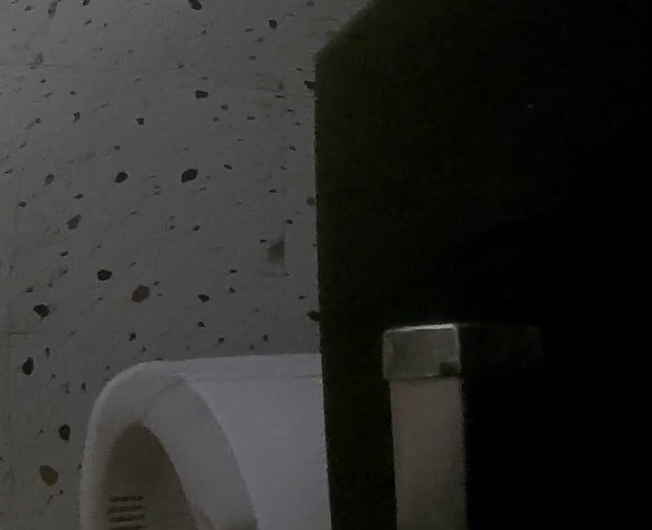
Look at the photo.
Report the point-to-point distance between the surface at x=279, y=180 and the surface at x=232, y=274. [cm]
12.7
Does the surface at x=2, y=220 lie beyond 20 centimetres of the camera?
Yes
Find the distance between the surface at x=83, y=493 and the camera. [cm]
40.6
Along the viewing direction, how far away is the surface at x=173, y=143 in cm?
64.8
